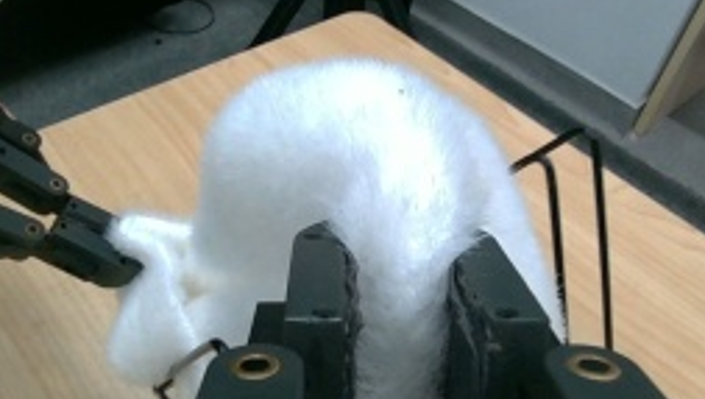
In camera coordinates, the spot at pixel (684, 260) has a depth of 17 in.
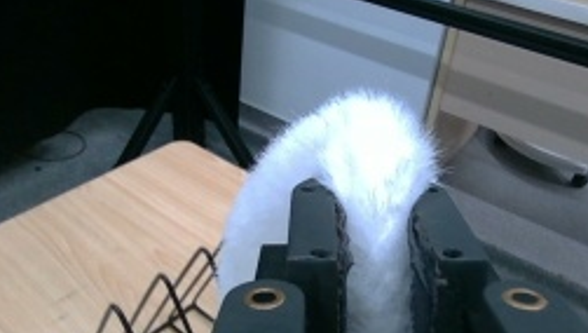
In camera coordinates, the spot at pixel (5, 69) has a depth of 59 in.
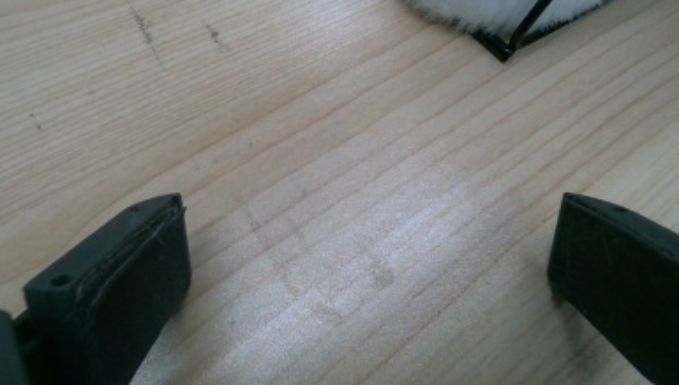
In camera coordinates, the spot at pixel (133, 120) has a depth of 5 in.
